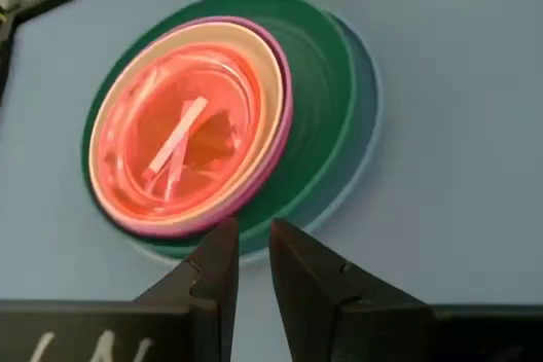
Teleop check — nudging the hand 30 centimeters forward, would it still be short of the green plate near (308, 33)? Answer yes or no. no
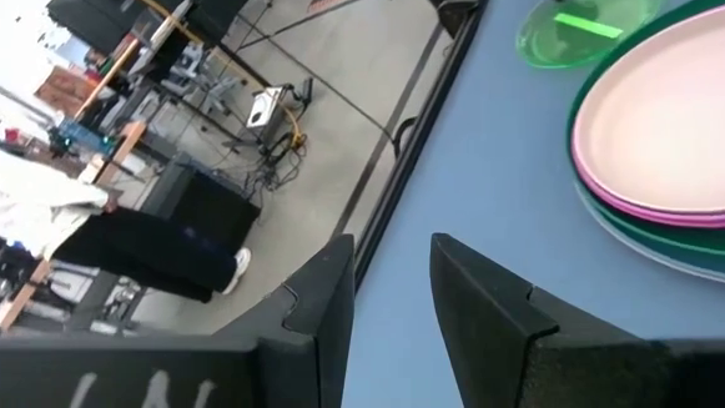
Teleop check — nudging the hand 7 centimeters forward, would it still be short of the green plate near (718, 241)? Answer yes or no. yes
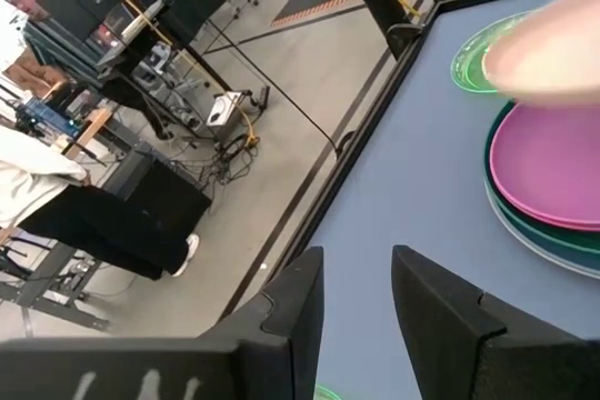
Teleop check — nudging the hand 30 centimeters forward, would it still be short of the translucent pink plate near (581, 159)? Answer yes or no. no
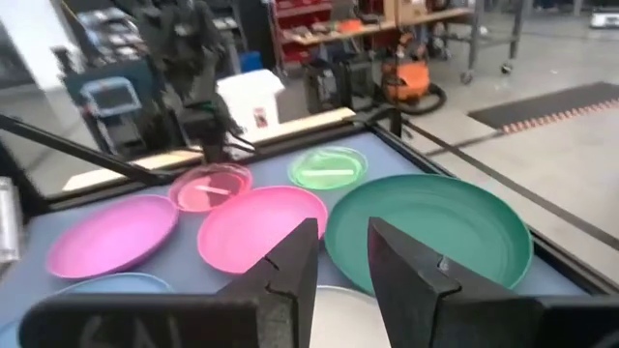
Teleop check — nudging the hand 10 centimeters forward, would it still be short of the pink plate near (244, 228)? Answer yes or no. yes
